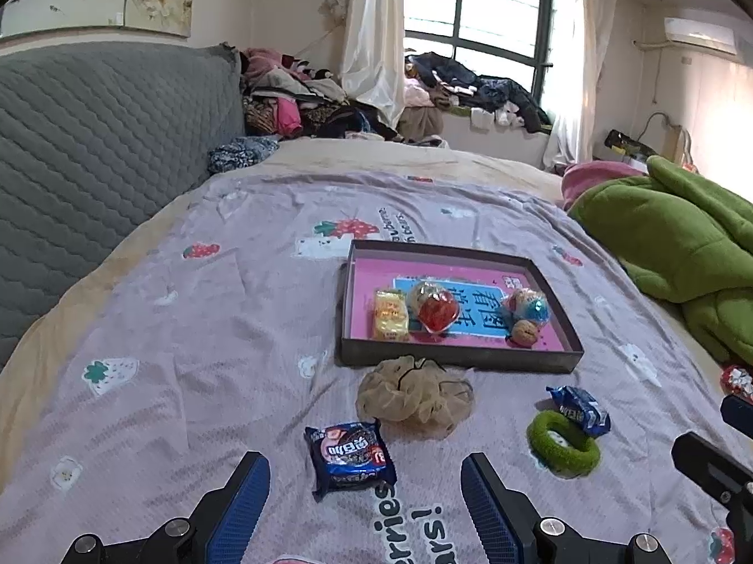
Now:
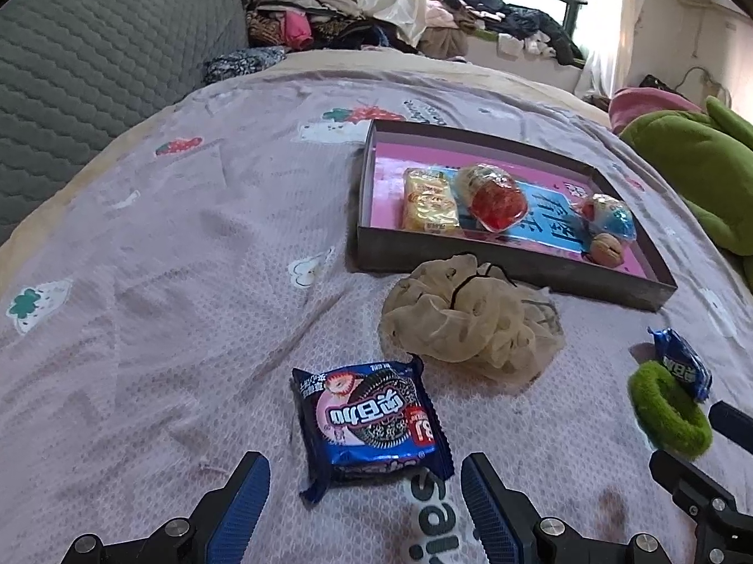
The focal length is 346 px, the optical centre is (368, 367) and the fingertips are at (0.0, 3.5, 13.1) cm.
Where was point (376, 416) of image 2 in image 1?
[353, 450]
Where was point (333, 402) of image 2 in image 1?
[329, 443]
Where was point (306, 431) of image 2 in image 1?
[314, 460]
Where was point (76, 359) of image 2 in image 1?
[151, 417]
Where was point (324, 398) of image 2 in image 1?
[324, 441]
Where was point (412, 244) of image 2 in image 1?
[377, 348]
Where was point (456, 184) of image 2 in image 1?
[410, 297]
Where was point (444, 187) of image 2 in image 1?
[400, 302]
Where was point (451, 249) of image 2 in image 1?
[400, 351]
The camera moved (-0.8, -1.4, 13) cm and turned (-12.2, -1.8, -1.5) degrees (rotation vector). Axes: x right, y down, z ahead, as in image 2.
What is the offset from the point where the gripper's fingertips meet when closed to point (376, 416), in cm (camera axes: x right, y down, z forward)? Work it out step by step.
Same point in image 1: (353, 450)
Lens distortion: too large to triangulate
Depth ≈ 15.1 cm
Right of the camera = (x − centre x) × depth ÷ focal length = (376 − 368) × 15.1 ÷ 346 = 0.3 cm
Down from the camera = (y − centre y) × depth ÷ focal length = (416 − 367) × 15.1 ÷ 346 = 2.1 cm
Offset = (right, down, depth) − fingertips = (0.3, 2.1, 15.1) − (0.0, 3.5, 13.1) = (0.3, -1.4, 2.0) cm
Between the fingers? no
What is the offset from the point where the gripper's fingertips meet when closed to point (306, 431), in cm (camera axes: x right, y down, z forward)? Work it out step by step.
Same point in image 1: (314, 460)
Lens distortion: small
With the camera's turn undone = (314, 460) rotated by (12.2, 1.8, 1.5) degrees = (325, 383)
Disparity in y = 383 − 431 = -48 px
Pixels from centre = 383 − 367 = 16 px
Depth = (focal length × move down − pixels from centre × move ahead) ÷ disparity = (346 × (-1.4) − 16 × 13) ÷ (-48) = (-484.4 − 208) ÷ (-48) = -692.4 ÷ (-48) = 14.4 cm
Right of the camera = (x − centre x) × depth ÷ focal length = (306 − 368) × 14.4 ÷ 346 = -2.6 cm
Down from the camera = (y − centre y) × depth ÷ focal length = (431 − 367) × 14.4 ÷ 346 = 2.7 cm
Offset = (right, down, depth) − fingertips = (-2.6, 2.7, 14.4) − (0.0, 3.5, 13.1) = (-2.6, -0.8, 1.3) cm
Between the fingers? no
